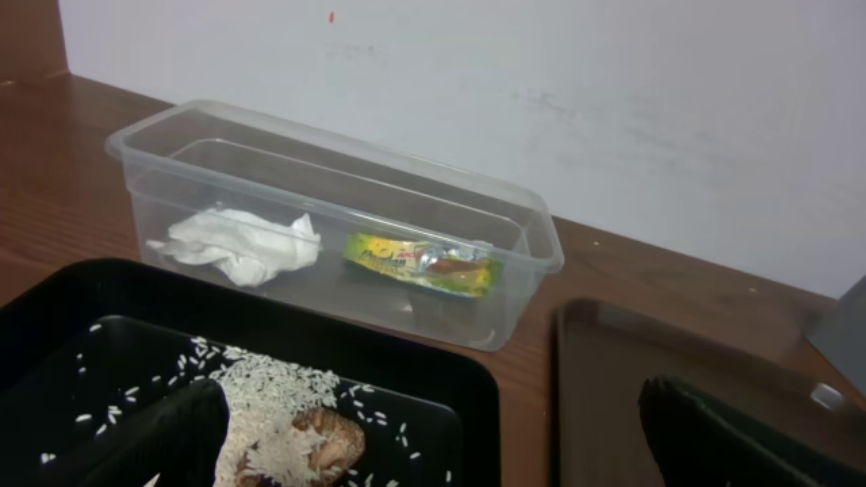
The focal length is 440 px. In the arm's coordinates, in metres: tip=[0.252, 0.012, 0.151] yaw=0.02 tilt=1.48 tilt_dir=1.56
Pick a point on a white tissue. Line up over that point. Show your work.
White tissue: pixel (244, 244)
Going straight down, the gripper lands: below the picture
Offset right in the picture ≈ -0.108 m
Offset up in the picture ≈ 0.205 m
Picture right, in the arm's axes = (cos(yaw), sin(yaw)) = (cos(0.02), sin(0.02)) = (1.000, 0.020)
Picture up, in the arm's axes = (-sin(yaw), cos(yaw)) = (-0.020, 1.000)
Move = offset right × picture right + offset up × picture up = -0.108 × (1.000, 0.020) + 0.205 × (-0.020, 1.000) = (-0.112, 0.203) m
New position = tip + move = (0.252, 0.012) + (-0.112, 0.203) = (0.140, 0.215) m
Distance to move = √((-0.112)² + 0.203²) = 0.232 m
Lined up before the move (within 0.02 m)? 0.232 ≥ 0.02, so no
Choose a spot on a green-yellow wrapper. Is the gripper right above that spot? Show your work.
Green-yellow wrapper: pixel (422, 261)
Going straight down, the gripper lands: below the picture
Offset right in the picture ≈ 0.017 m
Offset up in the picture ≈ 0.188 m
Picture right, in the arm's axes = (cos(yaw), sin(yaw)) = (cos(0.02), sin(0.02)) = (1.000, 0.020)
Picture up, in the arm's axes = (-sin(yaw), cos(yaw)) = (-0.020, 1.000)
Move = offset right × picture right + offset up × picture up = 0.017 × (1.000, 0.020) + 0.188 × (-0.020, 1.000) = (0.013, 0.188) m
New position = tip + move = (0.252, 0.012) + (0.013, 0.188) = (0.265, 0.200) m
Distance to move = √(0.013² + 0.188²) = 0.188 m
Lined up (within 0.02 m)? 0.188 ≥ 0.02, so no
